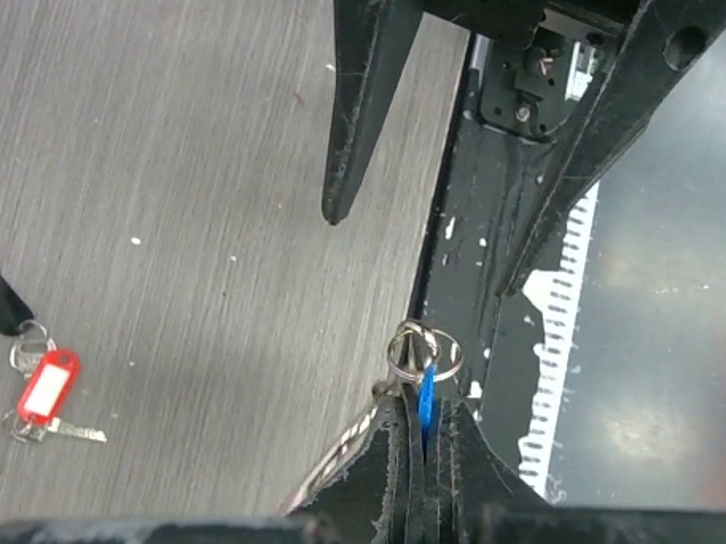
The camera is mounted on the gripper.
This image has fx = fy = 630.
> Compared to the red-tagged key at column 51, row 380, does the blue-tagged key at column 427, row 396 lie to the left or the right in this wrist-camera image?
right
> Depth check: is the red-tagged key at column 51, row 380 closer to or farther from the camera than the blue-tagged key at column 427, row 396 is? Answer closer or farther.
farther
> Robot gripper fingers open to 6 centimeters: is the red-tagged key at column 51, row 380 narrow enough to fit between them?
yes
